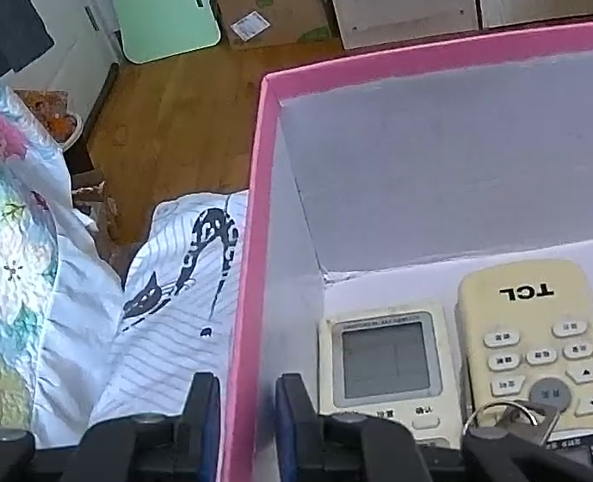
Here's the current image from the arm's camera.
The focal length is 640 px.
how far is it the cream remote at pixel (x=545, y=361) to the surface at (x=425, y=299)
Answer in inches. Approximately 3 in.
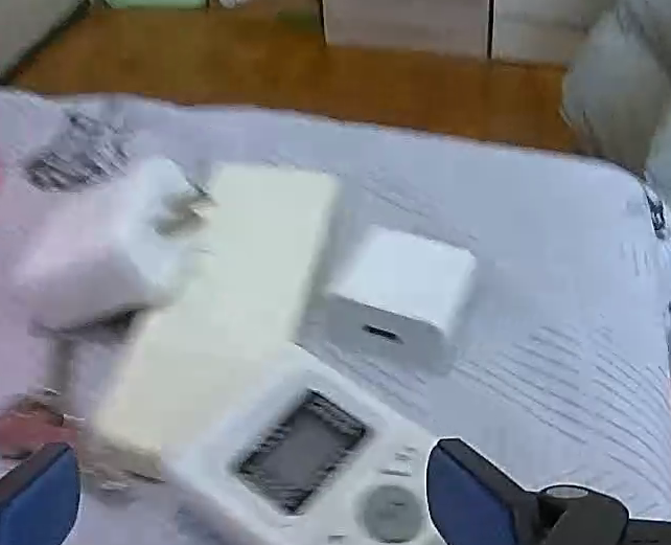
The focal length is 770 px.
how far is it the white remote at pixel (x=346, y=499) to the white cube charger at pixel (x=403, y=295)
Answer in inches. Approximately 3 in.
